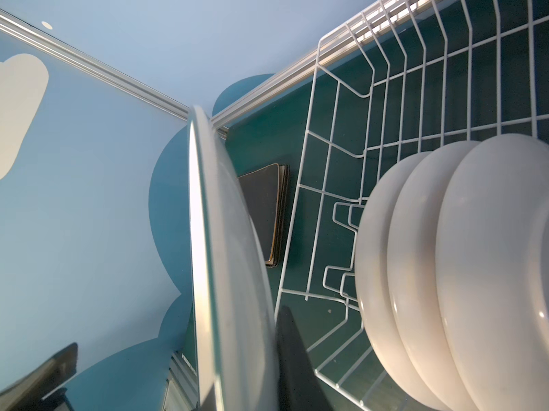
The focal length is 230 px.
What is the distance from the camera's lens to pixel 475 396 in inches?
5.80

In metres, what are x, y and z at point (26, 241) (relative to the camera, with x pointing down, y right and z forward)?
(0.084, -0.611, 0.535)

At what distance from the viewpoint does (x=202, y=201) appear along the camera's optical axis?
66 mm

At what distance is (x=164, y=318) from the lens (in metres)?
0.756

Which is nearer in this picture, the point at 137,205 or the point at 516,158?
the point at 516,158

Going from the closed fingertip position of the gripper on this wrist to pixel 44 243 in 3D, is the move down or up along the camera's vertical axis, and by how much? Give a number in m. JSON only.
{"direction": "down", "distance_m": 0.048}

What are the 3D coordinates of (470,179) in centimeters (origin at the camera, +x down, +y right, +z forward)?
(-1.6, 12.7, 15.8)

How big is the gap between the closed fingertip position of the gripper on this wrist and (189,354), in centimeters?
75.0

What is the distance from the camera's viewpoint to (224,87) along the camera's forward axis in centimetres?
64.4

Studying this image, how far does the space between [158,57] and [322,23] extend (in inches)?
16.72

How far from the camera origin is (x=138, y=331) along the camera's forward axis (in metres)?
0.706

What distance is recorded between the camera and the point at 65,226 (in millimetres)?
583

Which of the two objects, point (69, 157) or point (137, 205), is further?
point (137, 205)

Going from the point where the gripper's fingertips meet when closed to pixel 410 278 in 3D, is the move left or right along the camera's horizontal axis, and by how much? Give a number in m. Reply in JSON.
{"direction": "right", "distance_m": 0.096}

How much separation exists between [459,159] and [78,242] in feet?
2.642

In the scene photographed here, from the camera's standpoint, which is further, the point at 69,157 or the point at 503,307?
the point at 69,157

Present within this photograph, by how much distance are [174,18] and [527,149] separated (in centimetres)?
58.0

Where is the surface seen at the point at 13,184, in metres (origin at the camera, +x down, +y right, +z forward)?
(-0.047, -0.635, 0.516)

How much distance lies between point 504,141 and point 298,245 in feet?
1.112

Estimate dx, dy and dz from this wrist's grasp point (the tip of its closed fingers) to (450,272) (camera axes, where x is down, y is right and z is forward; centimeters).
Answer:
(-0.7, 11.1, 4.9)

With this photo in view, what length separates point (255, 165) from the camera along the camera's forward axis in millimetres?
641

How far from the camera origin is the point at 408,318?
16.4cm

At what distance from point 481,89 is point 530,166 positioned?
194 millimetres

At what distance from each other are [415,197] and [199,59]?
0.587 metres

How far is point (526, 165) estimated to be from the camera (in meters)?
0.165

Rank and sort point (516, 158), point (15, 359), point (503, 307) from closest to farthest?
point (503, 307) → point (516, 158) → point (15, 359)

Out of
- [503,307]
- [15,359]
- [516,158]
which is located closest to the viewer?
[503,307]
